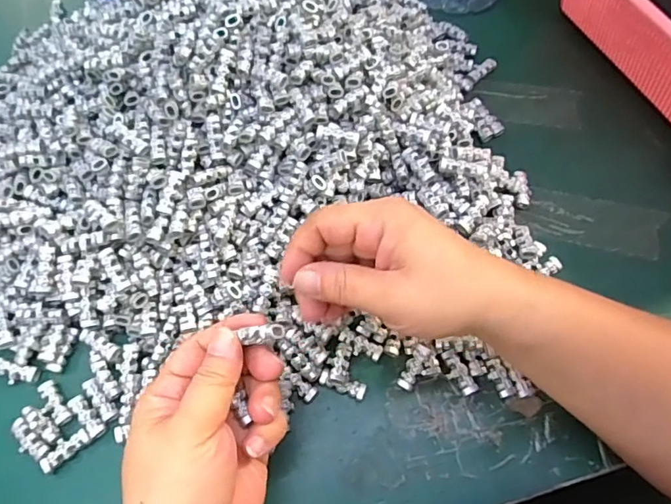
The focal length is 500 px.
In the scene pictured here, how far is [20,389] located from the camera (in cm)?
32.4

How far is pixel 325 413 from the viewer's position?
0.319m

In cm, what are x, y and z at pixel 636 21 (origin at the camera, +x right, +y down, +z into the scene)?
(22.6, -17.4, 37.4)

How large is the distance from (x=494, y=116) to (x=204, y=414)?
0.328 metres

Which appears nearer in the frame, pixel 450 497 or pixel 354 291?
pixel 354 291

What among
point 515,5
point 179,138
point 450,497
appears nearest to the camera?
point 450,497

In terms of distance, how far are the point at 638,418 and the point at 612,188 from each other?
19.5cm

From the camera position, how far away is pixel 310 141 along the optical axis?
13.84 inches

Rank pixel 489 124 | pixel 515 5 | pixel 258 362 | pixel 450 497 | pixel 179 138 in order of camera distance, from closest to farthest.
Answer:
pixel 258 362 → pixel 450 497 → pixel 179 138 → pixel 489 124 → pixel 515 5

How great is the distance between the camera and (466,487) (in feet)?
0.992

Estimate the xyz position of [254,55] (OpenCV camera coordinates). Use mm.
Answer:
(-58, -141, 353)

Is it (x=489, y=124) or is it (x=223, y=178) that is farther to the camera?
(x=489, y=124)

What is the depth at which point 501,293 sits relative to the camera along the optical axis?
247 mm

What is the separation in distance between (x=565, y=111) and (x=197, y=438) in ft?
1.272

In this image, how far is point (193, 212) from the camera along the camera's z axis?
338 mm

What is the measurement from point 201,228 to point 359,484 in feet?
0.630

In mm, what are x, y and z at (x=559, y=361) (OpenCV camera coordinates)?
(112, 55, 253)

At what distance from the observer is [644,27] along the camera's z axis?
369 millimetres

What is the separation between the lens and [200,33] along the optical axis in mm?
344

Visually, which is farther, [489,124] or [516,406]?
[489,124]

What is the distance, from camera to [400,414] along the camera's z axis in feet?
1.048

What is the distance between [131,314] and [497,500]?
25.6 cm

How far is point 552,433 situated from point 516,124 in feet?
0.805
